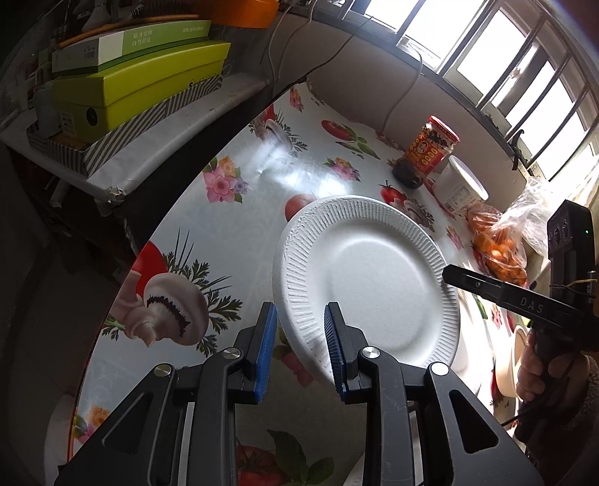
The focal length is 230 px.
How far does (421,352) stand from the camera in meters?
0.147

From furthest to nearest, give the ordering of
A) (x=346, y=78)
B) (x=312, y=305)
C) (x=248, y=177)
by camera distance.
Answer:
(x=346, y=78) > (x=248, y=177) > (x=312, y=305)

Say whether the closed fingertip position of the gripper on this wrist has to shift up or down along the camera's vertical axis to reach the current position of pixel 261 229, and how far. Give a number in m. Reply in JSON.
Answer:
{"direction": "up", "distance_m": 0.055}

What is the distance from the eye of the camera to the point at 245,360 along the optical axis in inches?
2.98

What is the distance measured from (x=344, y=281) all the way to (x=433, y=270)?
0.329 feet

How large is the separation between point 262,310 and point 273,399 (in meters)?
0.083

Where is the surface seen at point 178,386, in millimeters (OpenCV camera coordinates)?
(-42, 48, 63)

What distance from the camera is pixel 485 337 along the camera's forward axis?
25.8 cm

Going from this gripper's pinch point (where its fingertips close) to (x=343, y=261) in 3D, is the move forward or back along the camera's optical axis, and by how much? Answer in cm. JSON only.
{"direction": "forward", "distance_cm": 4.4}

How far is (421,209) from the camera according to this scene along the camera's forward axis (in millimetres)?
355

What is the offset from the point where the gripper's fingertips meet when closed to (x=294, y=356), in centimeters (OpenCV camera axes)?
(-0.3, 4.7, 3.3)

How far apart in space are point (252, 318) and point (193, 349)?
0.169 feet

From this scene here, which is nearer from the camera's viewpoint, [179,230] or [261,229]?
[179,230]

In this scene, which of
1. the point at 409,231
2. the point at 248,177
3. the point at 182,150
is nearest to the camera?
the point at 409,231

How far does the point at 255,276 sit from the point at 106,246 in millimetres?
503

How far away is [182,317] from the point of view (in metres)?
0.148

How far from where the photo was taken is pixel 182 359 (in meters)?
0.133

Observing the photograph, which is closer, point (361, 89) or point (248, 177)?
point (248, 177)

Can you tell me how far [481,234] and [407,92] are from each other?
0.378 m

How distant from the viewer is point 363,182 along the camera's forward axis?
32.1cm

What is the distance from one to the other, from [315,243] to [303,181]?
13.2cm

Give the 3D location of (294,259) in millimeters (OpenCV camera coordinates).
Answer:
(-2, 6, 147)

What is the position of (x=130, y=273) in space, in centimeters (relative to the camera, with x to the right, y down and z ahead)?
(-12.0, 1.6, 13.3)

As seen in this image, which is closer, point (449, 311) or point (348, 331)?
point (348, 331)

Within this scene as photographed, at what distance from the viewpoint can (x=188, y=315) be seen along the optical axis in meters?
0.151

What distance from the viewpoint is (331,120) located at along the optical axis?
16.37 inches

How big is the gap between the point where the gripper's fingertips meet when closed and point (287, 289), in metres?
0.014
